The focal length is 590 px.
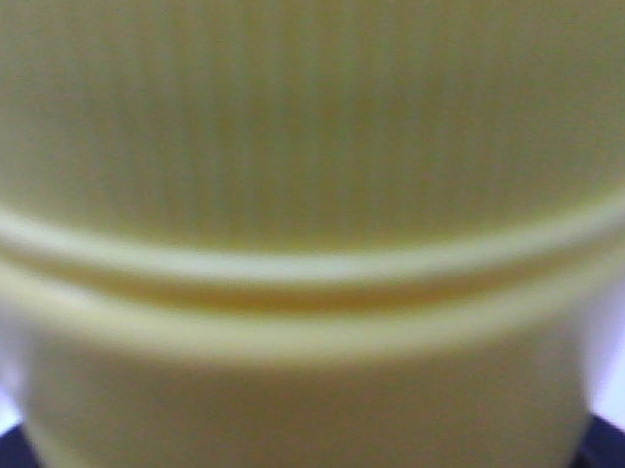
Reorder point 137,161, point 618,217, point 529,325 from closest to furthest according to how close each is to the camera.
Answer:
point 137,161 → point 529,325 → point 618,217

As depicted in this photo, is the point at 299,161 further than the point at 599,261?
No

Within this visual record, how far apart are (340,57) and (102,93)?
0.041 meters

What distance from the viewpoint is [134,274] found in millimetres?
111

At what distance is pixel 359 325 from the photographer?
10.5 centimetres

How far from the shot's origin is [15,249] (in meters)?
0.118

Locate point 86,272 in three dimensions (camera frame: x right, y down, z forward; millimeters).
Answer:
(-43, 7, 112)

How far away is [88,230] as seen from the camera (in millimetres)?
114

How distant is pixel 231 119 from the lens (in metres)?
0.100

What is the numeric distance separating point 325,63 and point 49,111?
4.9cm

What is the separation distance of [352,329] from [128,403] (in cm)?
3.9

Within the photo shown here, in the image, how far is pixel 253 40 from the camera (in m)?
0.094

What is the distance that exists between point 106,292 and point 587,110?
11.1cm

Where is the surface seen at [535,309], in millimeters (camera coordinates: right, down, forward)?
(62, 21, 171)

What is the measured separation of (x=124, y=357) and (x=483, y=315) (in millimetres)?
75

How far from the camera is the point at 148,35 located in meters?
0.094

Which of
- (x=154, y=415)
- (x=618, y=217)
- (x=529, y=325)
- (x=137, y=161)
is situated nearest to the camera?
(x=154, y=415)

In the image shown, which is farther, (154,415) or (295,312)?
(295,312)

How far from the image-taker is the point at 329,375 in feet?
0.301

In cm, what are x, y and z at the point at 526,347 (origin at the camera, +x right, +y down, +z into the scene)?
(5.0, 2.7, 14.4)

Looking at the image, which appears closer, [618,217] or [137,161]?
[137,161]

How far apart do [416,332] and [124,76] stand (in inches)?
2.61

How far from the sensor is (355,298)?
117 millimetres
